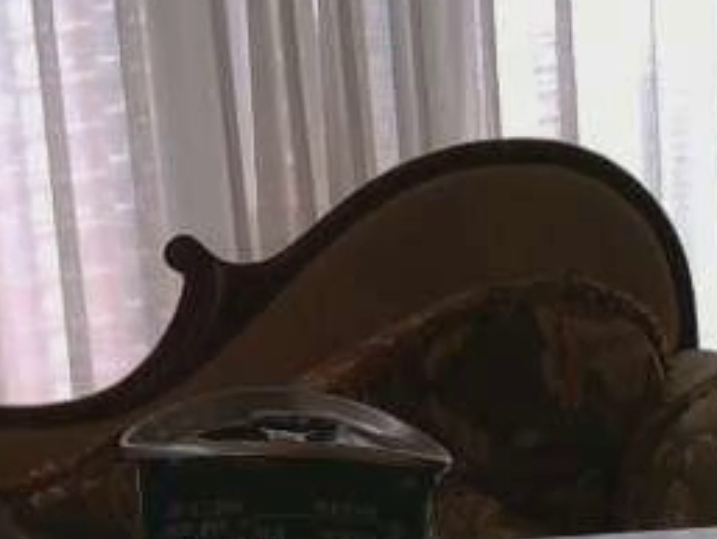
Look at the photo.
What's the camera's distance to the surface at (241,289)? Answer in a sentence. Answer: Seen from the camera, the surface at (241,289) lies at a depth of 1.83 m.
what depth is the surface at (651,76) at
Answer in a sentence. Answer: The surface at (651,76) sits 2.46 m from the camera.
Say the depth of the surface at (598,29). Answer in a sentence. Answer: Looking through the camera, the surface at (598,29) is about 2.46 m away.
